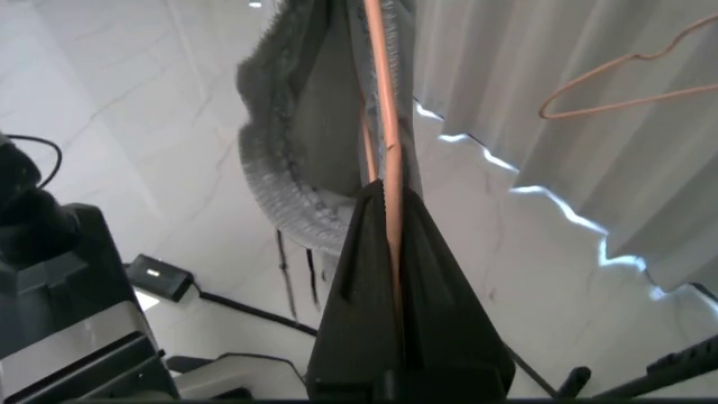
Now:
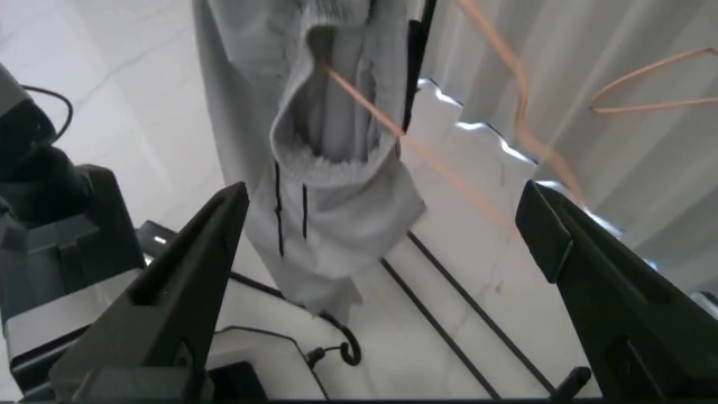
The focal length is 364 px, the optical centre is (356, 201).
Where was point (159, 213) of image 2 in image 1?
[152, 246]
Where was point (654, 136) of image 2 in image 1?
[627, 135]
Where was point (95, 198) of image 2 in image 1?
[83, 235]
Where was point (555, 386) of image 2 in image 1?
[556, 388]
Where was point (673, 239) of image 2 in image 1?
[657, 233]
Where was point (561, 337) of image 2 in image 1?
[558, 339]
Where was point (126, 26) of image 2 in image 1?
[112, 65]
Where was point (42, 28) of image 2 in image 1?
[29, 74]
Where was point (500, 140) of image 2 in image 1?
[483, 150]
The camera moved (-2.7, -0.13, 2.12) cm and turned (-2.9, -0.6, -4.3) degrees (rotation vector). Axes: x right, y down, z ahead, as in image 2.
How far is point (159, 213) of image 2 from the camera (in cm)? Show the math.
In image 1: (152, 246)
Lens distortion: small
Without the rotation = (152, 246) rotated by (2.9, 0.6, 4.3) degrees = (156, 212)
Parallax in x = 156 - 159 = -3 px, too small to triangulate
Depth ≈ 128.9 cm
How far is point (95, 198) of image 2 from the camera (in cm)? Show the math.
In image 1: (83, 235)
Lens distortion: small
Without the rotation = (83, 235) rotated by (2.9, 0.6, 4.3) degrees = (88, 196)
Parallax in x = 88 - 95 = -7 px, too small to triangulate
Depth ≈ 50.8 cm
